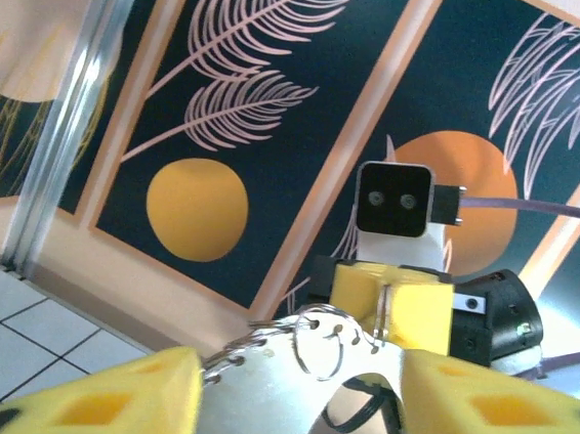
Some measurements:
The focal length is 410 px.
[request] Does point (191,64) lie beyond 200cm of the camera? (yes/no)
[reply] No.
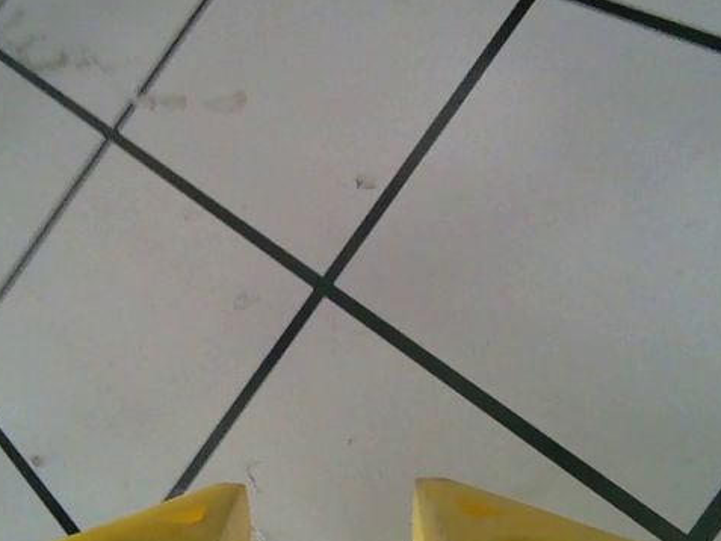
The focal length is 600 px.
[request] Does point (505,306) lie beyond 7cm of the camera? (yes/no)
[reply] Yes.
